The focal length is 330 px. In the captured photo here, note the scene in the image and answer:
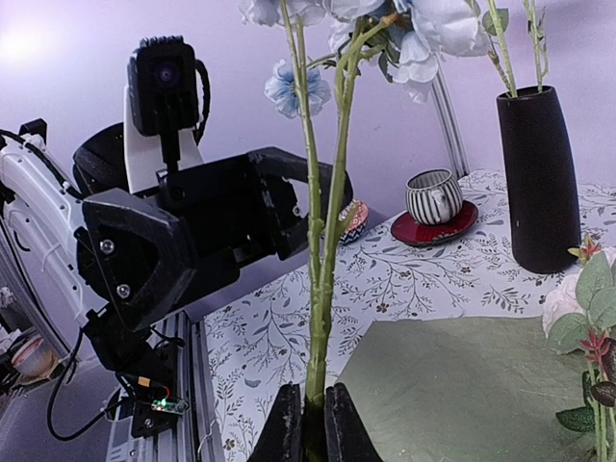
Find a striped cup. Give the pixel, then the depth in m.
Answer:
[433,195], 0.490 m

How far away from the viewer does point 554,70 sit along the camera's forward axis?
16.28 inches

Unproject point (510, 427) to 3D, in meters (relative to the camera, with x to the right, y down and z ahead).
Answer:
(0.158, 0.156, 0.191)

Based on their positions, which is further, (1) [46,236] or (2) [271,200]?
(1) [46,236]

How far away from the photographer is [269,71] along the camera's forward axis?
583 mm

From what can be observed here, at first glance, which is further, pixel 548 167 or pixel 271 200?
pixel 548 167

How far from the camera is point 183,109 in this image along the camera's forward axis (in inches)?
6.60

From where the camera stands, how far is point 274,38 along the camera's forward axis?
1.863ft

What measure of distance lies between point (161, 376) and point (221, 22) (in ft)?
2.022

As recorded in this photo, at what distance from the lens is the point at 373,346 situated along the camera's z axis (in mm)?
348

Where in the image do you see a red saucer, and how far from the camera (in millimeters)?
[435, 230], 523 millimeters

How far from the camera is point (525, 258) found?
343mm

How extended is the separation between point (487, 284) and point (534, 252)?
7.3cm

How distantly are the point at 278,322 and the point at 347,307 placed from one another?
107mm

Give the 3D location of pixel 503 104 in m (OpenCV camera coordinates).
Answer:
(0.204, -0.131, 0.286)

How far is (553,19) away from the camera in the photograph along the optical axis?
0.359m

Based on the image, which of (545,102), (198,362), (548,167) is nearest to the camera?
(545,102)

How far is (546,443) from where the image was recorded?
16.3 cm

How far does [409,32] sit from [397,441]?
274 millimetres
